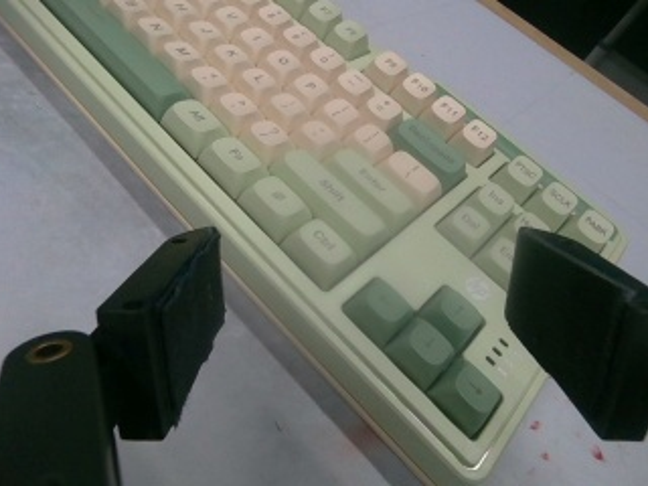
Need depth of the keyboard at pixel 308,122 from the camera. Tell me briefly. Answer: Seen from the camera, the keyboard at pixel 308,122 lies at a depth of 7.2 in.
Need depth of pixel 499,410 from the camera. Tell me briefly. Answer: Seen from the camera, pixel 499,410 lies at a depth of 5.5 in.
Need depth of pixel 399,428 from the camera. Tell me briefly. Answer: Seen from the camera, pixel 399,428 lies at a depth of 5.4 in.
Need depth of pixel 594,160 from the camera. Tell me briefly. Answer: Seen from the camera, pixel 594,160 lies at a depth of 11.9 in.
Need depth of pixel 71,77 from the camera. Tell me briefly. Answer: Seen from the camera, pixel 71,77 lies at a depth of 7.1 in.
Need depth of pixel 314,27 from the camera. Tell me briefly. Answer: Seen from the camera, pixel 314,27 lies at a depth of 9.0 in.
